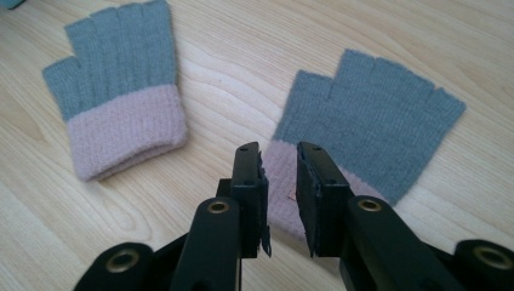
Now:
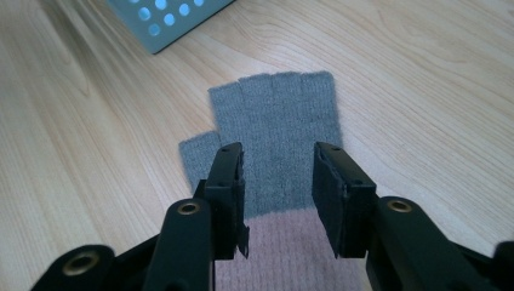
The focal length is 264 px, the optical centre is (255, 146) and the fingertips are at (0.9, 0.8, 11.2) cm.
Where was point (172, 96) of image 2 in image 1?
[34, 40]
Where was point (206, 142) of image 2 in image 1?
[66, 65]
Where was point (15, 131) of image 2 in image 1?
out of view
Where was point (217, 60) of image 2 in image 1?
[73, 6]
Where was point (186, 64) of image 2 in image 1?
[44, 14]
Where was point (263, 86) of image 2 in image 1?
[110, 17]
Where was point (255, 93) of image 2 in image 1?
[104, 23]
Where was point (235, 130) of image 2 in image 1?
[89, 51]
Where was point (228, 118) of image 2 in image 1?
[83, 45]
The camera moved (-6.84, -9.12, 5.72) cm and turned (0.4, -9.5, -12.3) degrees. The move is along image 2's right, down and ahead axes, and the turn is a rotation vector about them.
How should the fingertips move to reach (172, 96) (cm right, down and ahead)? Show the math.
Same point in image 1: (34, 40)
Lens distortion: small
Corrected for the turn = (34, 40) rotated by (-0.4, 9.5, 12.3) degrees = (123, 18)
Disparity in y = 18 - 96 = -78 px
Pixels from centre = 18 - 146 = -128 px
Depth = (focal length * move down - pixels from centre * move ahead) / disparity = (264 * (-9.12) - (-128) * 5.72) / (-78) = (-2407.68 - (-732.16)) / (-78) = -1675.52 / (-78) = 21.5 cm
Right of the camera = (x - centre x) * depth / focal length = (172 - 255) * 21.5 / 264 = -6.8 cm
Down from the camera = (y - centre y) * depth / focal length = (96 - 146) * 21.5 / 264 = -4.1 cm
From the fingertips = (right, down, depth) - fingertips = (-6.8, -4.1, 21.5) - (0.9, 0.8, 11.2) = (-7.7, -4.9, 10.3) cm
Would the fingertips close on that exact spot? no
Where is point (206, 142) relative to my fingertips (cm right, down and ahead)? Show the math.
Same point in image 1: (66, 65)
Lens distortion: small
Corrected for the turn = (66, 65) rotated by (-0.4, 9.5, 12.3) degrees = (144, 44)
Disparity in y = 44 - 142 = -98 px
Pixels from centre = 44 - 146 = -102 px
Depth = (focal length * move down - pixels from centre * move ahead) / disparity = (264 * (-9.12) - (-102) * 5.72) / (-98) = (-2407.68 - (-583.44)) / (-98) = -1824.24 / (-98) = 18.6 cm
Right of the camera = (x - centre x) * depth / focal length = (206 - 255) * 18.6 / 264 = -3.5 cm
Down from the camera = (y - centre y) * depth / focal length = (142 - 146) * 18.6 / 264 = -0.3 cm
From the fingertips = (right, down, depth) - fingertips = (-3.5, -0.3, 18.6) - (0.9, 0.8, 11.2) = (-4.4, -1.1, 7.4) cm
Would the fingertips close on that exact spot? no
